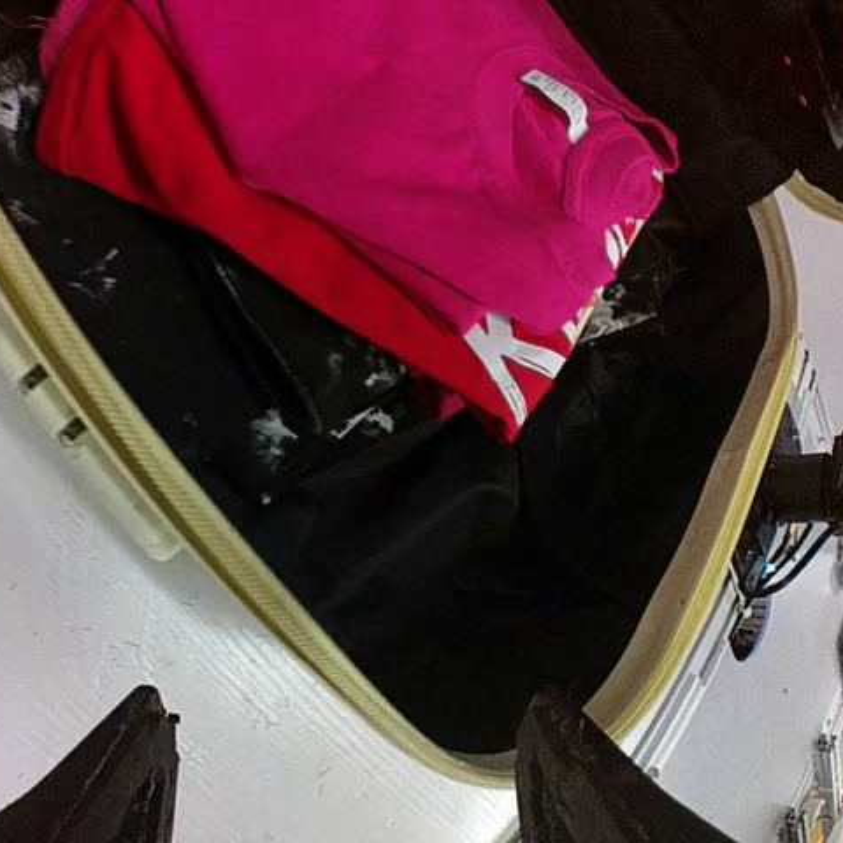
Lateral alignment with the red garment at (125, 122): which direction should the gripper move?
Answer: Left
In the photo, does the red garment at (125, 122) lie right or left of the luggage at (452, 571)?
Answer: Left
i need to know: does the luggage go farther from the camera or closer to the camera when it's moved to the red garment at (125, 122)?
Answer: Closer
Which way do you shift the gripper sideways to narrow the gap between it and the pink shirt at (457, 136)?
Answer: Right
